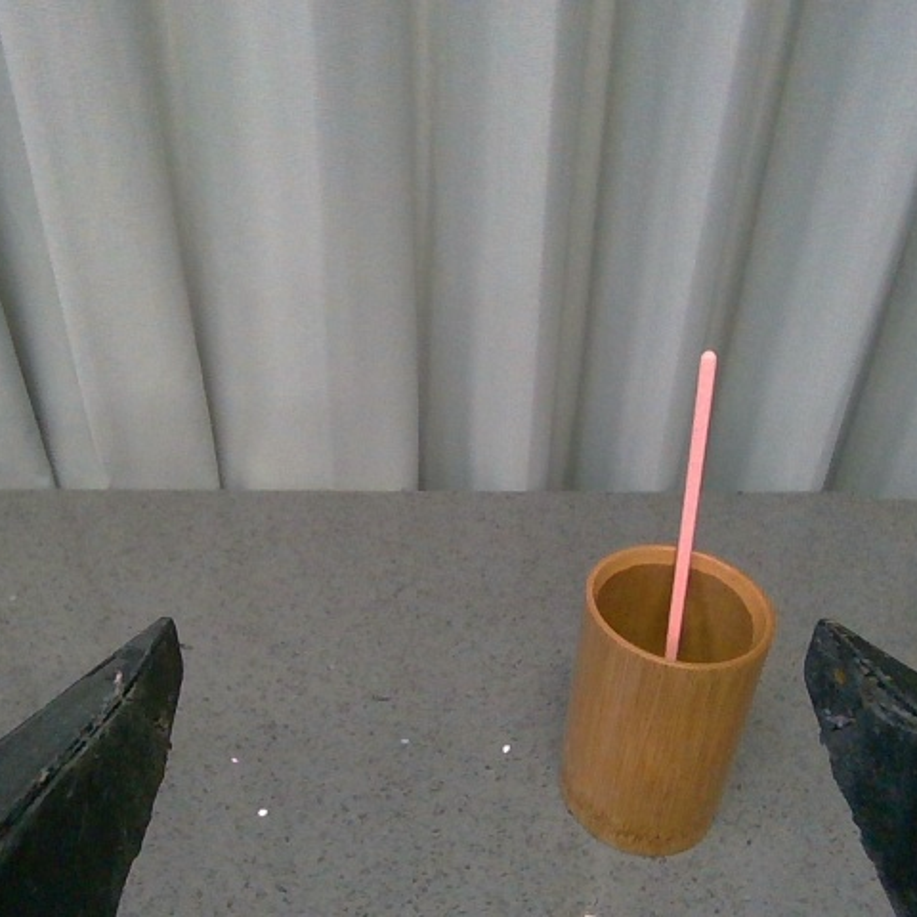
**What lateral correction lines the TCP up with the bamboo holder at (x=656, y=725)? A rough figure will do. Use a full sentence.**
The left/right displacement of the bamboo holder at (x=656, y=725) relative to the tool tip is 94 mm right.

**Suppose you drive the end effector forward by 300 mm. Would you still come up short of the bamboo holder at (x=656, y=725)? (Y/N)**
N

